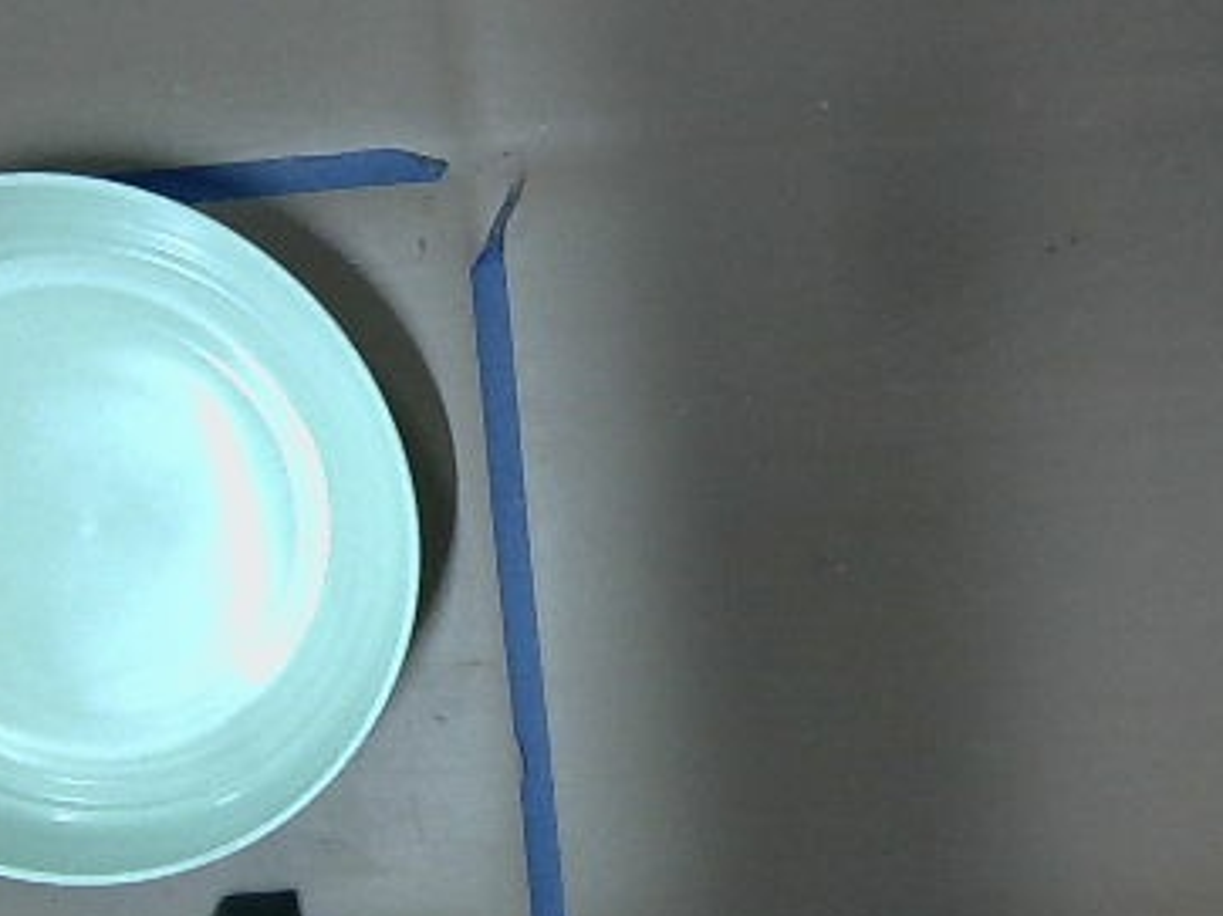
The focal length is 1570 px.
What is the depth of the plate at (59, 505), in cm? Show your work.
Real span ≈ 19.8 cm
Edge pixels: (59, 177), (59, 880)
Apparent span = 880 - 177 = 703 px
Distance = focal length * real span / apparent span = 1570 * 19.8 / 703 = 44.2 cm
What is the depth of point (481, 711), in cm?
45.4
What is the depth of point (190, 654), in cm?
45.0
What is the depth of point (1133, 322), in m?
0.431
